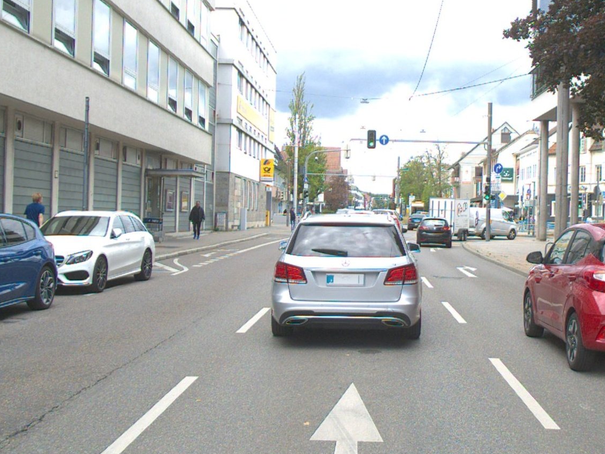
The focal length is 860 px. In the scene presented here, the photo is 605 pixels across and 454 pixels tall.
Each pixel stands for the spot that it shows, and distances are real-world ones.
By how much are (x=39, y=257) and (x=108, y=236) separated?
3713 mm

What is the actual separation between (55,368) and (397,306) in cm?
355

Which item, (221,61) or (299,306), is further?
(221,61)

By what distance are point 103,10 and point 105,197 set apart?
627 centimetres

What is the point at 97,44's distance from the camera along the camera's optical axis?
29.9 meters

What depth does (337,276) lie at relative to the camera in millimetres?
9494

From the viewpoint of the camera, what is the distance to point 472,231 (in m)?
54.9

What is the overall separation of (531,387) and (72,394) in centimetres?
395

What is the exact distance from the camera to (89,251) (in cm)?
1615

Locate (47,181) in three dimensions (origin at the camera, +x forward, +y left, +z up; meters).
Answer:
(26.17, 7.50, 1.27)

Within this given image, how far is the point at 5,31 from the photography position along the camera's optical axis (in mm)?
20559

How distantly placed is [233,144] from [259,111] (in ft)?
42.4

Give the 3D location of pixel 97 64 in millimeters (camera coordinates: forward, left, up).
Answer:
(29888, 6955, 5254)

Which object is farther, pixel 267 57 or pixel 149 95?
pixel 267 57

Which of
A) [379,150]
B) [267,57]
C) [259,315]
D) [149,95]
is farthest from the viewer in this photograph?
[267,57]

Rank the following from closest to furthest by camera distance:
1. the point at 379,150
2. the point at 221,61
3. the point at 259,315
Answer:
the point at 259,315 < the point at 379,150 < the point at 221,61

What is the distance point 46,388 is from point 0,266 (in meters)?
4.95

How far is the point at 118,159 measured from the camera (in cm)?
3329

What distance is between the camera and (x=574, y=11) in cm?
1922

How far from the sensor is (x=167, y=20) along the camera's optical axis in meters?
36.2

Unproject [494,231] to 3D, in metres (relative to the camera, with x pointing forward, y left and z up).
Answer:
(55.96, -12.58, -0.28)

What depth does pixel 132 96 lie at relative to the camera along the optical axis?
1236 inches

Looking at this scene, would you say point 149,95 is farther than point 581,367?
Yes
